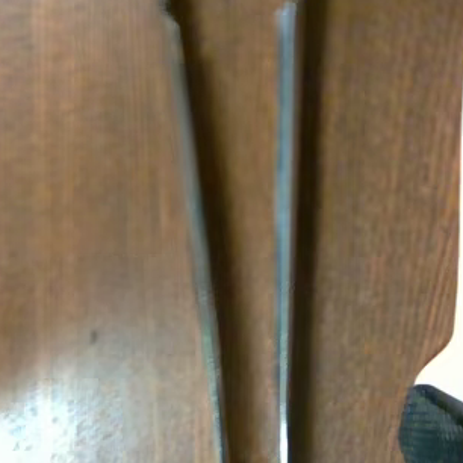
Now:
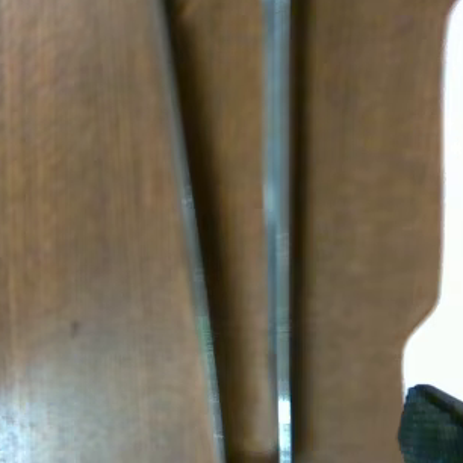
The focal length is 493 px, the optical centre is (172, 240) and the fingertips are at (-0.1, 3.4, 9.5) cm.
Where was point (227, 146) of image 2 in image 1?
[240, 173]
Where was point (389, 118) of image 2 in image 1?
[404, 153]
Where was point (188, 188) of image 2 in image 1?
[200, 209]
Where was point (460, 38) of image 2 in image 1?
out of view
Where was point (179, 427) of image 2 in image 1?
[189, 435]
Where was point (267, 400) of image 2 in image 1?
[273, 418]
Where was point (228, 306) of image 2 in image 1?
[238, 327]
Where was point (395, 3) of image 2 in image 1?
[411, 41]
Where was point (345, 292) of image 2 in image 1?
[355, 321]
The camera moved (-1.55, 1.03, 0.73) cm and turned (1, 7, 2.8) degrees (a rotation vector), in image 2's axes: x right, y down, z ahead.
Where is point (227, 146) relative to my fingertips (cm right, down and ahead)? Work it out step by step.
Match in image 1: (240, 173)
Lens distortion: small
With the camera's turn undone = (240, 173) rotated by (-1, -7, -2.8) degrees = (176, 181)
Parallax in x = 176 - 227 = -51 px
Pixels from centre = 176 - 172 = 4 px
Depth = (focal length * move right - pixels from centre * move ahead) / parallax = (493 * (-1.55) - 4 * 0.73) / (-51) = (-764.15 - 2.92) / (-51) = -767.07 / (-51) = 15.0 cm
Right of the camera = (x - centre x) * depth / focal length = (227 - 172) * 15.0 / 493 = 1.7 cm
Down from the camera = (y - centre y) * depth / focal length = (146 - 240) * 15.0 / 493 = -2.9 cm
Offset = (right, down, depth) - fingertips = (1.7, -2.9, 15.0) - (-0.1, 3.4, 9.5) = (1.8, -6.3, 5.5) cm
Would the fingertips close on that exact spot? no
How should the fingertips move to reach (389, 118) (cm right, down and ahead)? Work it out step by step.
Match in image 1: (404, 153)
Lens distortion: small
With the camera's turn undone = (404, 153) rotated by (-1, -7, -2.8) degrees = (330, 156)
Parallax in x = 330 - 389 = -59 px
Pixels from centre = 330 - 172 = 158 px
Depth = (focal length * move right - pixels from centre * move ahead) / parallax = (493 * (-1.55) - 158 * 0.73) / (-59) = (-764.15 - 115.34) / (-59) = -879.49 / (-59) = 14.9 cm
Right of the camera = (x - centre x) * depth / focal length = (389 - 172) * 14.9 / 493 = 6.6 cm
Down from the camera = (y - centre y) * depth / focal length = (118 - 240) * 14.9 / 493 = -3.7 cm
Offset = (right, down, depth) - fingertips = (6.6, -3.7, 14.9) - (-0.1, 3.4, 9.5) = (6.7, -7.1, 5.4) cm
Would the fingertips close on that exact spot? no
